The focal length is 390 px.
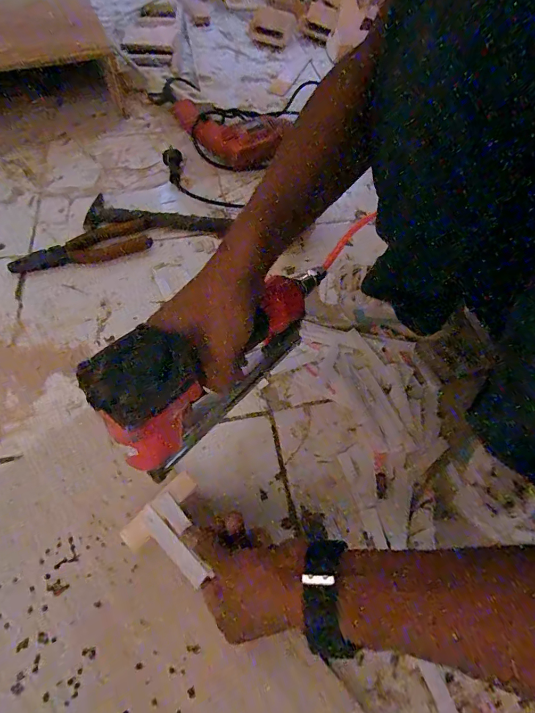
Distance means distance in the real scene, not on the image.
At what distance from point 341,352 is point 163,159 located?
48.2cm

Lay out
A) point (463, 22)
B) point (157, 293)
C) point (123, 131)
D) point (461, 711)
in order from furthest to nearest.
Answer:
point (123, 131) → point (157, 293) → point (461, 711) → point (463, 22)

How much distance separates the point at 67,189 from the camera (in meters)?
0.630

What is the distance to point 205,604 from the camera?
1.237 ft

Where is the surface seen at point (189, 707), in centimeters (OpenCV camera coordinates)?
(-6.1, 26.9, 35.2)

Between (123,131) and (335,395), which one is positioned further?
(123,131)

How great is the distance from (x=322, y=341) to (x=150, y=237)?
308mm

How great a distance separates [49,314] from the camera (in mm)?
510

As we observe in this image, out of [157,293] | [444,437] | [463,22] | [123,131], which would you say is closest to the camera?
[463,22]

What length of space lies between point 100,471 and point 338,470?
0.251 metres

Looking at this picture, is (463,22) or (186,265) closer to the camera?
(463,22)

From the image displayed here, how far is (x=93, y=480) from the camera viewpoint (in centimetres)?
41.8

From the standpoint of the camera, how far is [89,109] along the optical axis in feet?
2.352

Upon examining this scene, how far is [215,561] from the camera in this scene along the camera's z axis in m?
0.399

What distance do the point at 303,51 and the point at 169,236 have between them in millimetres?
713

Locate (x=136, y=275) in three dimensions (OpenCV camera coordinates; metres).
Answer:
(-0.187, -0.121, 0.551)

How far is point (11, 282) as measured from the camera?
0.527m

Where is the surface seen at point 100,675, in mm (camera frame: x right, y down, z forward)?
(-134, 251, 356)

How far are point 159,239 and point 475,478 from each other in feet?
1.661

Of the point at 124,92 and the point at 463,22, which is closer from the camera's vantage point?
the point at 463,22

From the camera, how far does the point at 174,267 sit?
55.7 cm

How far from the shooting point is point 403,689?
0.378 metres

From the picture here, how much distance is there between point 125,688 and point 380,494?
0.273 m
